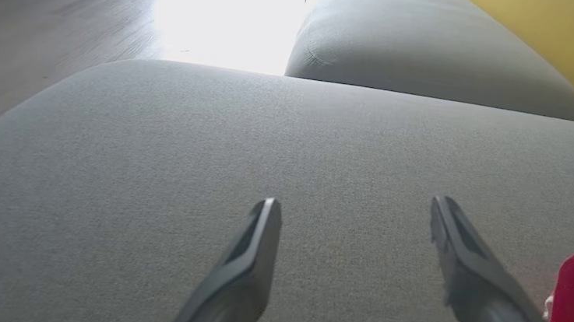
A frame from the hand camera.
The spot at pixel (551, 178) has a depth from the camera of 11.9 inches.
For the spot at pixel (278, 18) versus the spot at pixel (130, 32), closer to the camera is the spot at pixel (130, 32).
Between the spot at pixel (468, 182) and the spot at pixel (1, 12), the object deeper in the scene is the spot at pixel (1, 12).
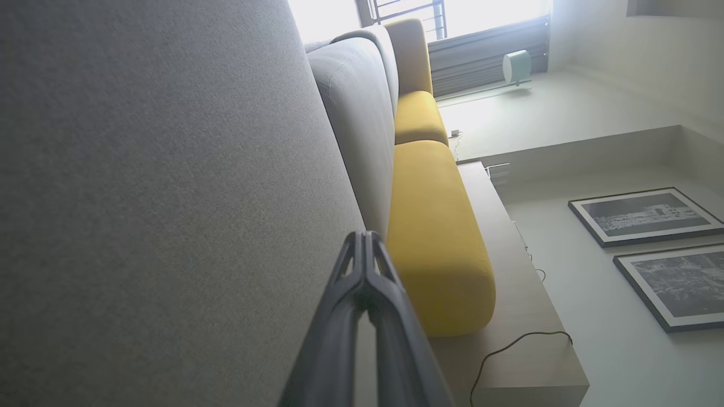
The spot at pixel (541, 182) has a depth from the camera of 76.8 inches.
For the wooden ledge near (509, 271) versus the spot at pixel (307, 149), closer to the camera is the spot at pixel (307, 149).
Between the spot at pixel (581, 39) and the spot at pixel (347, 46), the object deeper in the scene is the spot at pixel (581, 39).
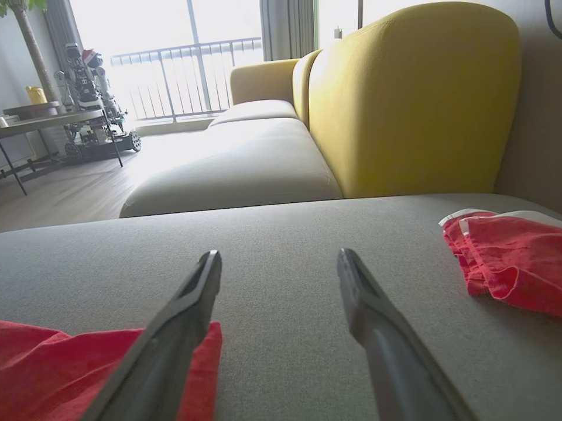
The red garment near (46, 375) has a depth from the camera of 8.0 inches.
For the spot at pixel (41, 97) versus the spot at pixel (416, 183), closer to the camera is the spot at pixel (416, 183).
Between the spot at pixel (312, 43) and the spot at pixel (235, 249), the object deeper in the scene is the spot at pixel (312, 43).
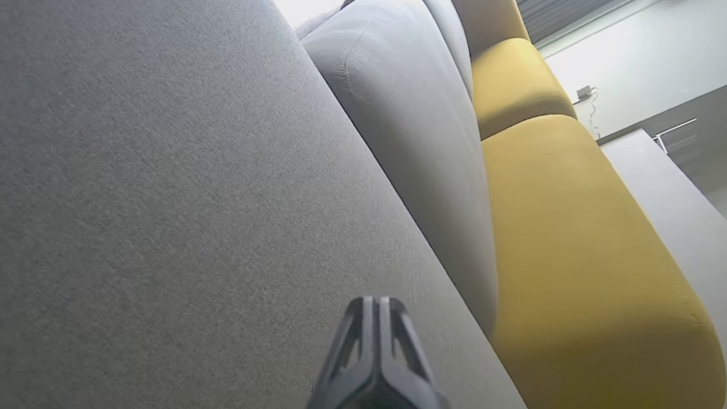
The spot at pixel (210, 343) has a depth from the camera of 7.4 inches.
For the yellow cushion near (578, 269) versus the spot at pixel (156, 276), closer to the camera is the spot at pixel (156, 276).
Between the spot at pixel (568, 191) and the spot at pixel (723, 20), the object deeper in the scene is the spot at pixel (723, 20).
